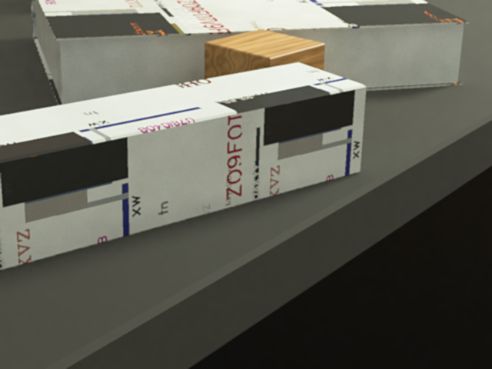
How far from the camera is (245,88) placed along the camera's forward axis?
0.384 metres

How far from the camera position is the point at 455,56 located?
529mm

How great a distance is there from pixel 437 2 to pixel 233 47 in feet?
1.129

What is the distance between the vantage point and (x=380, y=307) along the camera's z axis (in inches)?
49.72

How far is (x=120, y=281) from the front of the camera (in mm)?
314

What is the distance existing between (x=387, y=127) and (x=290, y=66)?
0.233 ft

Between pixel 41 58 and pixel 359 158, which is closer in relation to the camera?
pixel 359 158

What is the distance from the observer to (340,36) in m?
0.506

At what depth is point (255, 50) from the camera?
436 mm

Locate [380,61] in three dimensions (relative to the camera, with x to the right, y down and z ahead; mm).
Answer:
(70, -64, 517)

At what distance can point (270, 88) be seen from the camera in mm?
385

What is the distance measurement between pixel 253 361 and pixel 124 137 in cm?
113.2

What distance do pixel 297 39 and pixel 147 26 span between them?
8.2 centimetres

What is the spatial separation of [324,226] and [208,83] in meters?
0.073

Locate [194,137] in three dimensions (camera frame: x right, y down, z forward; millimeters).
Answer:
(-18, -17, 349)

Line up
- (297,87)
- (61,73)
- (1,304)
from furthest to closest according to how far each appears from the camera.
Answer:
(61,73)
(297,87)
(1,304)

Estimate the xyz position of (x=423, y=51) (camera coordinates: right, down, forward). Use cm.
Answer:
(9.3, -7.0, 52.2)

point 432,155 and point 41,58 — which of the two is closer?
point 432,155

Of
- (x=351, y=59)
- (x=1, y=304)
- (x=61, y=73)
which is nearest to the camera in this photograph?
(x=1, y=304)

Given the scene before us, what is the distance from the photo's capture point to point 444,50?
525 millimetres

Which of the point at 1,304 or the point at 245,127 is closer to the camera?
the point at 1,304

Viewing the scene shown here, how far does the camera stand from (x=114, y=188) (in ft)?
1.099

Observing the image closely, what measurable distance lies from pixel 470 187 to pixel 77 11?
71.5 centimetres
